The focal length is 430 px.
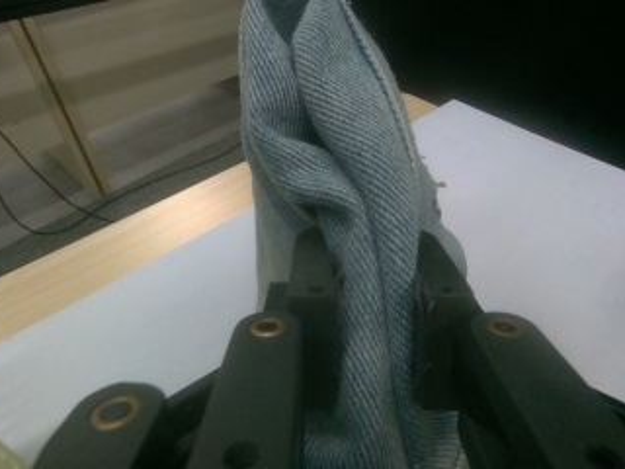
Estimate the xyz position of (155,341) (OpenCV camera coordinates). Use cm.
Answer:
(-12.5, 8.5, 34.0)

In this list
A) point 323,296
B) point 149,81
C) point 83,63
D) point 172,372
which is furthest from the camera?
point 149,81

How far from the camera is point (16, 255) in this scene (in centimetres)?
128.3

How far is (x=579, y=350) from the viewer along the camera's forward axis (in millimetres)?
324

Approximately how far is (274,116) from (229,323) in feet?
0.911

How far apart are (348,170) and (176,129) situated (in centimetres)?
188.2

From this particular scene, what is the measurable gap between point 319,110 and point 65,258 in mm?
424

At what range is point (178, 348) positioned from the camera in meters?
0.335

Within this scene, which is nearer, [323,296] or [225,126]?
[323,296]

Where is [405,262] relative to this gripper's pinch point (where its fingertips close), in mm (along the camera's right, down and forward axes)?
(8, -1, -22)

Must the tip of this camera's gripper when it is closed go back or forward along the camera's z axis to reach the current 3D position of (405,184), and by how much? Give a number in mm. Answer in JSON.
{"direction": "back", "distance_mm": 19}

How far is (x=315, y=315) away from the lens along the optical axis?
79 mm

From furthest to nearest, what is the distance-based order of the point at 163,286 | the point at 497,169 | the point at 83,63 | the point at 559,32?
the point at 83,63 → the point at 559,32 → the point at 497,169 → the point at 163,286

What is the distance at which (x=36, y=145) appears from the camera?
4.160 ft

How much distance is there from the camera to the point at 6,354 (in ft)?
1.099

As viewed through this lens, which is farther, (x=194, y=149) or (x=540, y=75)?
(x=194, y=149)

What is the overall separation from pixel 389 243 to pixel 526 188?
0.440 m

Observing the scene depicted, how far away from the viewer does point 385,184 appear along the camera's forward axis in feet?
0.304

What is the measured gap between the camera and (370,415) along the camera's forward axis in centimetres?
8.7

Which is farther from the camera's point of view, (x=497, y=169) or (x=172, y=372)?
(x=497, y=169)

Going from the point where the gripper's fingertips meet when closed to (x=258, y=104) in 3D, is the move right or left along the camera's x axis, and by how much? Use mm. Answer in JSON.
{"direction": "left", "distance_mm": 25}

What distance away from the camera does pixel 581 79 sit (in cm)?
74.8

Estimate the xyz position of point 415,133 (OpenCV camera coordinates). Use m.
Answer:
(0.134, -0.131, 0.549)

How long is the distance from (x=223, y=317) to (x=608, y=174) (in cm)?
45.7

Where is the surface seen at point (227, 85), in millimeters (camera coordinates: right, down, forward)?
(-422, -744, 2120)

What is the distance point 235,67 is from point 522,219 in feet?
4.712

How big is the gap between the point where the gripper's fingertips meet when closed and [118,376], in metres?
0.278
